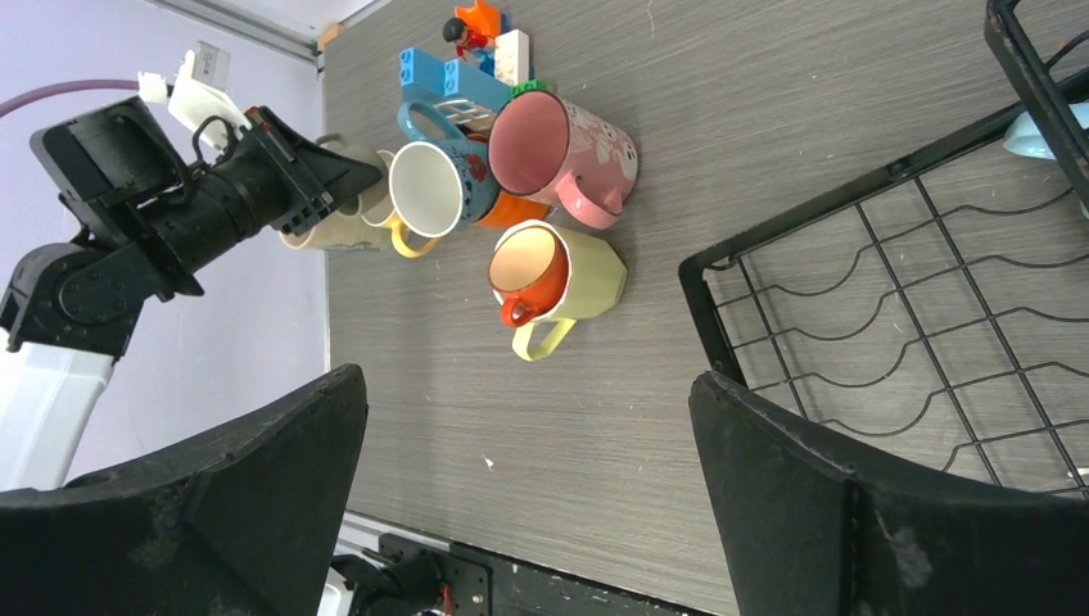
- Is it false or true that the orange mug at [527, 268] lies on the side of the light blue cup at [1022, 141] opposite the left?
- False.
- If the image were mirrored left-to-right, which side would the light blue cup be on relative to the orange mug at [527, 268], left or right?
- Left.
